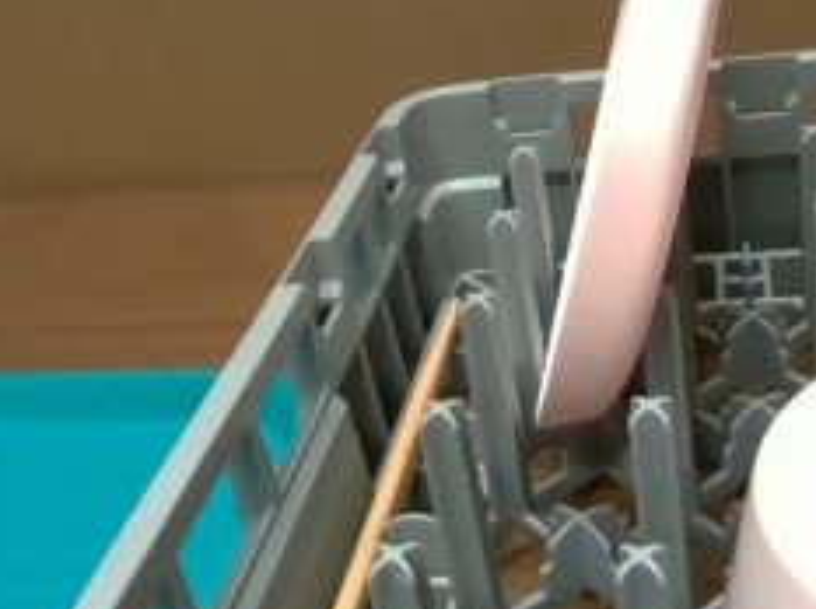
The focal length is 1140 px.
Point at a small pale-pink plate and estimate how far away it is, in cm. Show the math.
Pixel: (667, 22)
Endpoints: (596, 131), (688, 150)
Span in the image = √((688 - 596)² + (150 - 131)²) = 94 px
Physical span ≈ 2.2 cm
Depth = focal length · physical span / span in the image = 1140 · 2.2 / 94 = 26.7 cm
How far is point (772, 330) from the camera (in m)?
0.412
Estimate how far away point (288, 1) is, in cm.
63.6
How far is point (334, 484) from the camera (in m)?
0.332
